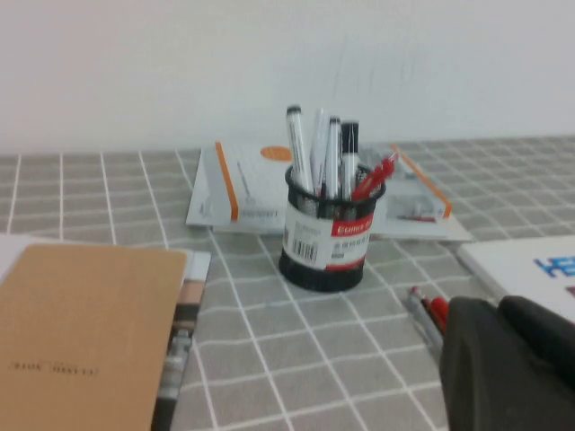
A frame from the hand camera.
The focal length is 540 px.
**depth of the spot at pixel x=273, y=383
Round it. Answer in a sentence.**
The spot at pixel x=273, y=383 has a depth from the camera of 40 centimetres.

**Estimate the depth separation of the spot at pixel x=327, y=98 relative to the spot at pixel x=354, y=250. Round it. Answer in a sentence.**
Seen from the camera, the spot at pixel x=327, y=98 lies further off than the spot at pixel x=354, y=250 by about 30 centimetres.

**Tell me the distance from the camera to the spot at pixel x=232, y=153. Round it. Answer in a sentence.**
Relative to the camera, the spot at pixel x=232, y=153 sits at a depth of 71 centimetres.

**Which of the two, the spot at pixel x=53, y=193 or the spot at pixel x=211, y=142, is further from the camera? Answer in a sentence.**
Comparing how far the spot at pixel x=53, y=193 and the spot at pixel x=211, y=142 are from the camera, the farther is the spot at pixel x=211, y=142.

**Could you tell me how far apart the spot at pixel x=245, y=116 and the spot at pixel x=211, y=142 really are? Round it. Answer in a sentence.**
Taking depth into account, the spot at pixel x=245, y=116 and the spot at pixel x=211, y=142 are 6 centimetres apart.

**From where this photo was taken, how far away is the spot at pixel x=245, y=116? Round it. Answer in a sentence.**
From where the picture was taken, the spot at pixel x=245, y=116 is about 77 centimetres away.

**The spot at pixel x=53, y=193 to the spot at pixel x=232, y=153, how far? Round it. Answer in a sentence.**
The vector from the spot at pixel x=53, y=193 to the spot at pixel x=232, y=153 has a length of 22 centimetres.

